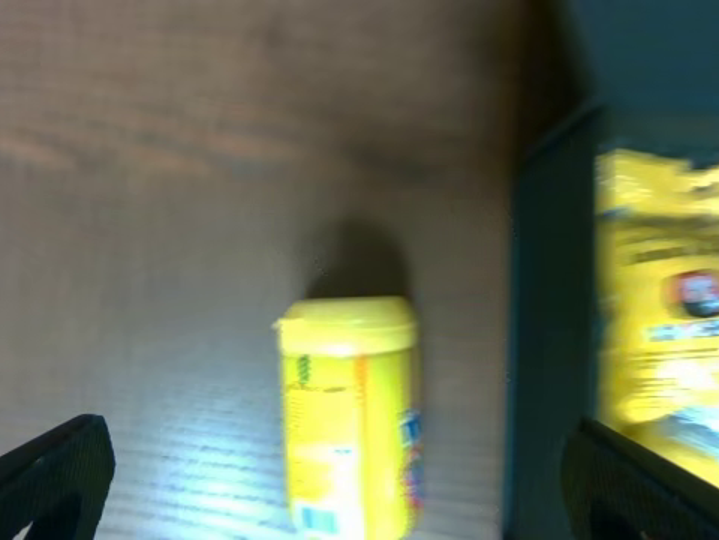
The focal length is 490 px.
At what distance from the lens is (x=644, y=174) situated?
0.18 metres

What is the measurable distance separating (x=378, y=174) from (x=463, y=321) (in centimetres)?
8.3

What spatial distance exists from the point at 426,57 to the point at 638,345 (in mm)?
164

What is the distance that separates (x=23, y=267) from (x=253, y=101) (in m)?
0.14

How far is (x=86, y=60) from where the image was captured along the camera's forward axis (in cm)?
24.0

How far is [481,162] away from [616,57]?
8.0 centimetres

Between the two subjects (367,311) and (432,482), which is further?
(432,482)

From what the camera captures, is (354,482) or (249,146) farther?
(249,146)

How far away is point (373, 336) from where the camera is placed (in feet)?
0.60

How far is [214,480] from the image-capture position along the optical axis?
231mm

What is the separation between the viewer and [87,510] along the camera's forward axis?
84 mm

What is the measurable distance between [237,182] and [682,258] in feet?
0.62

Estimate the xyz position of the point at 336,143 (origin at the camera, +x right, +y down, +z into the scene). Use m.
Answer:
(-0.012, -0.063, 0.241)

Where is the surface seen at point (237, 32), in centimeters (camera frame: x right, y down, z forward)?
(-6.2, -12.1, 24.3)

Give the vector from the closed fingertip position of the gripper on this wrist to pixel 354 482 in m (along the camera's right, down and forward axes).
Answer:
(0.004, 0.043, 0.082)

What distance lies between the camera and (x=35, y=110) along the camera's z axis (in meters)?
0.24

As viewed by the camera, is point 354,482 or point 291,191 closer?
point 354,482

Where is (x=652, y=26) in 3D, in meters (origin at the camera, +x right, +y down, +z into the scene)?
(0.105, -0.088, 0.181)

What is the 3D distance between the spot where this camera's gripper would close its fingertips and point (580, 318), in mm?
116

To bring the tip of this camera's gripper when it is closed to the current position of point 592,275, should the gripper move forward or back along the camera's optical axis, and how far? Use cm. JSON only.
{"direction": "forward", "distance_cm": 7.2}

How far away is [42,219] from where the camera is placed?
23.5cm

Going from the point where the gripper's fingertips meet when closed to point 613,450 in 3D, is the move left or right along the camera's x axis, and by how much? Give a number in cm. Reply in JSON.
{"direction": "right", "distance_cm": 4.8}

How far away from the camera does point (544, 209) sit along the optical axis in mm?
209

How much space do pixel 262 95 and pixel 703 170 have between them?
19.3 centimetres

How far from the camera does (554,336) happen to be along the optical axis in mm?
194
